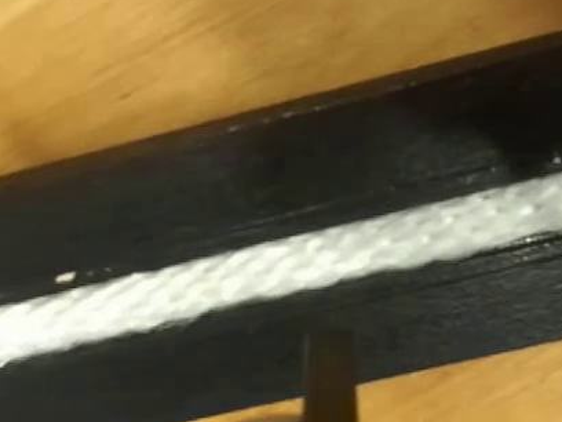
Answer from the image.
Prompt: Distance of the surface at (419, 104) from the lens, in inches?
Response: 8.4

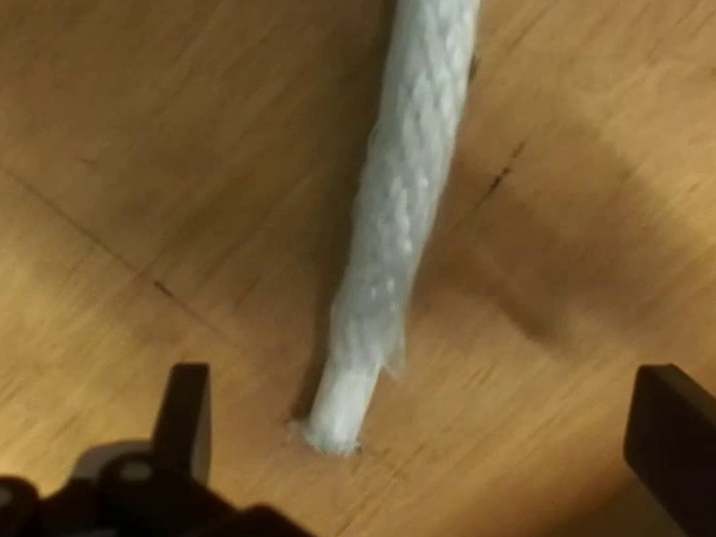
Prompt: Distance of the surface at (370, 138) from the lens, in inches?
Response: 6.8

